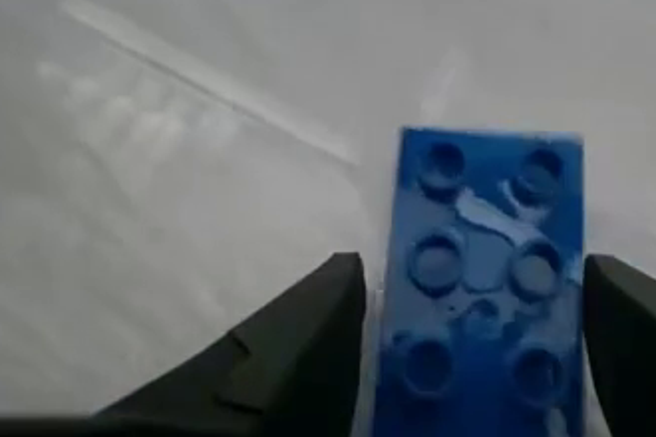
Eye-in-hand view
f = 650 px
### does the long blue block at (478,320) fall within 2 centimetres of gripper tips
yep

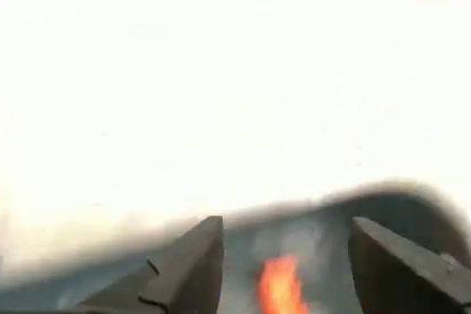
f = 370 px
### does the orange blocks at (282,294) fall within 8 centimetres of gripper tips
nope

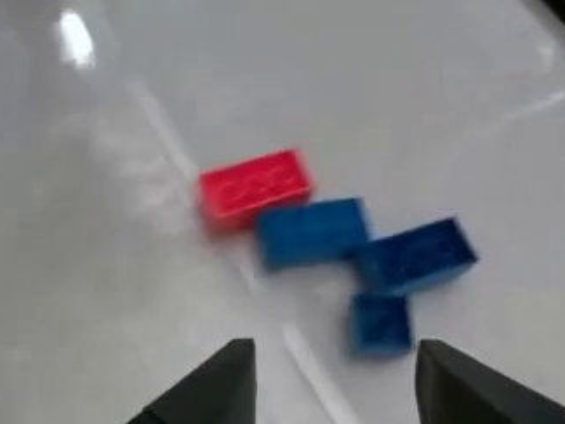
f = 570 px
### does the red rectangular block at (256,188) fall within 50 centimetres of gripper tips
yep

